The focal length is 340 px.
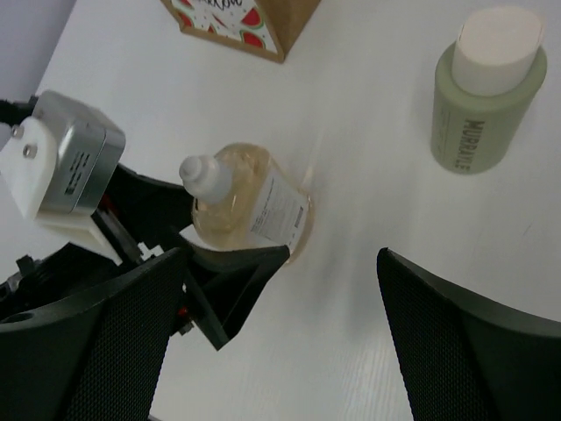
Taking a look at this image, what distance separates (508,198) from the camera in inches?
12.34

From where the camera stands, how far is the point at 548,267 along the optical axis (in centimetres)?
28.8

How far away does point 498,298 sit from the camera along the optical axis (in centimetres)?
29.6

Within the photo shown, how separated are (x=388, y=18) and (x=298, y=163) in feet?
0.68

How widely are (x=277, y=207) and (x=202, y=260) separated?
0.12 metres

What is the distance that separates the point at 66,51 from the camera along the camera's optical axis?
666 mm

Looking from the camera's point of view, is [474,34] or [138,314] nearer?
[138,314]

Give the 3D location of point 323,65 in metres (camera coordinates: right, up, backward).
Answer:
(0.048, 0.185, -0.428)

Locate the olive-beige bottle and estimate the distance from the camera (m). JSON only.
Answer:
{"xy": [485, 98], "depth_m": 0.228}

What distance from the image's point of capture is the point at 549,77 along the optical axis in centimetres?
32.7

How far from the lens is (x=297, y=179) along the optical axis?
0.40 meters

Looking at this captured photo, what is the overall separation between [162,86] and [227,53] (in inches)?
4.62

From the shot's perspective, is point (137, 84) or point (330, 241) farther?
point (137, 84)

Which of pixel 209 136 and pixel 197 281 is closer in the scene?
pixel 197 281

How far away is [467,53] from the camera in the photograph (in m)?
0.21

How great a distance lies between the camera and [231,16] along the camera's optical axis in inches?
16.68

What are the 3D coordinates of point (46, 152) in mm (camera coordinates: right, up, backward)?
(-95, 24, -135)

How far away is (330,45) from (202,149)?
215mm
